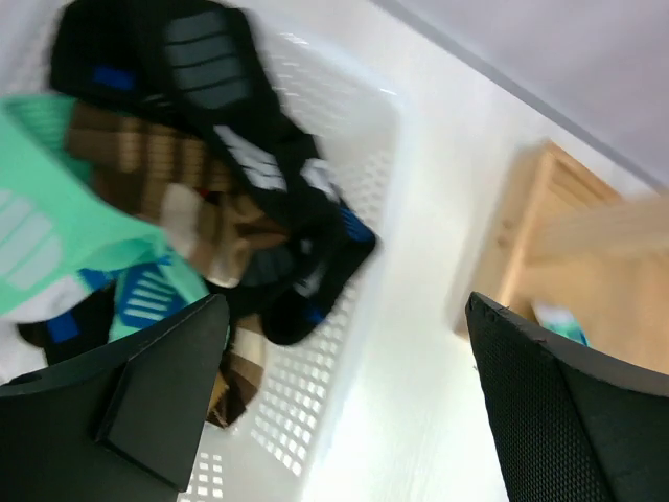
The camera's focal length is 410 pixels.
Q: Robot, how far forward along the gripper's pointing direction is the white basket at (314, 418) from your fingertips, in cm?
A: 2.2 centimeters
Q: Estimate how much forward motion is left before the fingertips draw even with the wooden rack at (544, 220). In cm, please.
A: 21.6 centimeters
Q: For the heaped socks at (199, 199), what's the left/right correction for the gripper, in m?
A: 0.106 meters to the left
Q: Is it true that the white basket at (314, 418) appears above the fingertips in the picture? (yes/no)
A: No
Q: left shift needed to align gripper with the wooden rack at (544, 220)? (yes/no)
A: No
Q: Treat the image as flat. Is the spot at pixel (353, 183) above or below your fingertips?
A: Above
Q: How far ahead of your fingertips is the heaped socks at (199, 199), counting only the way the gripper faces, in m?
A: 0.141 meters
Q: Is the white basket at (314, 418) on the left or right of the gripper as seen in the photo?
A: Left
